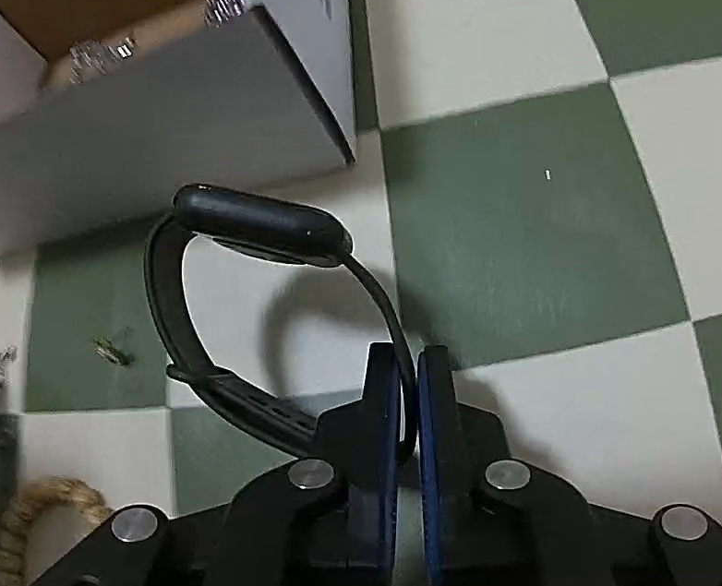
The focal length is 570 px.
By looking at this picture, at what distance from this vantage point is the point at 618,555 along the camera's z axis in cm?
6.3

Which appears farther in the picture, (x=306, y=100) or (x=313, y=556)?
(x=306, y=100)

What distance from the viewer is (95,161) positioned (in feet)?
0.501

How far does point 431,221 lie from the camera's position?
15.3cm

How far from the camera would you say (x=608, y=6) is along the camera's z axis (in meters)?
0.156

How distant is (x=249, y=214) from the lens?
0.109 meters

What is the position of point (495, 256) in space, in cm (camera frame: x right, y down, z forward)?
(3.5, -0.9, 14.5)

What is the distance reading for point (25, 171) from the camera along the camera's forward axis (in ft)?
0.502

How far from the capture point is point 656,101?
0.142m

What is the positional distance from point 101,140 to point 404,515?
0.128m

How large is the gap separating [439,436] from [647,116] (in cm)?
11.3

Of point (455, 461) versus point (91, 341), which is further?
point (91, 341)

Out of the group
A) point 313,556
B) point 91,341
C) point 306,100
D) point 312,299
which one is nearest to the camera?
point 313,556

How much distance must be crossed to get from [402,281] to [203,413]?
0.068m

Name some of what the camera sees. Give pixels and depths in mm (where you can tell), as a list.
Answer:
- black wristband (263, 224): 108 mm
- wooden bead bracelet (28, 521)

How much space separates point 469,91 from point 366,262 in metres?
0.061

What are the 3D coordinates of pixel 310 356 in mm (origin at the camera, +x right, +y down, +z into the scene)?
(-14, 17, 152)

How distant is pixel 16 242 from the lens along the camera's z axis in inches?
7.80
